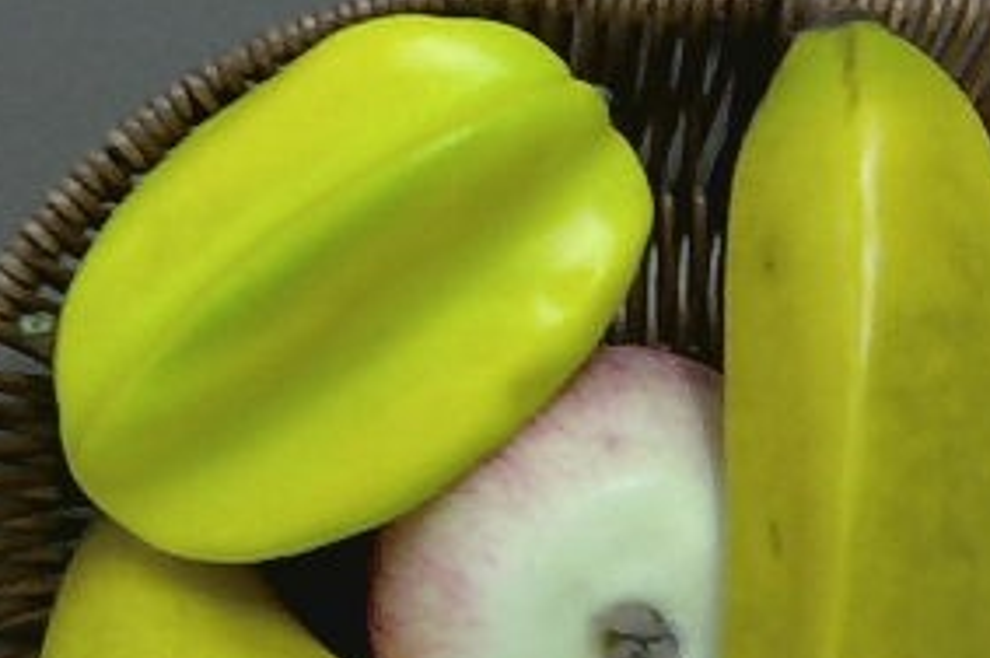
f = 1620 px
Query: Suppose the fingers open to 0.04 meters. Is the starfruit at (376, 257) narrow enough to slip between them? Return JSON.
Result: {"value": false}
Query: The starfruit at (376, 257) is the target. Which way does the pink-white apple at (547, 600) have to move in the image to reach it, right or left? Return JSON.
Result: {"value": "left"}
Query: On the screen, which way vertically is the starfruit at (376, 257) from the pink-white apple at (547, 600)? Up or down? Return JSON.
Result: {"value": "up"}
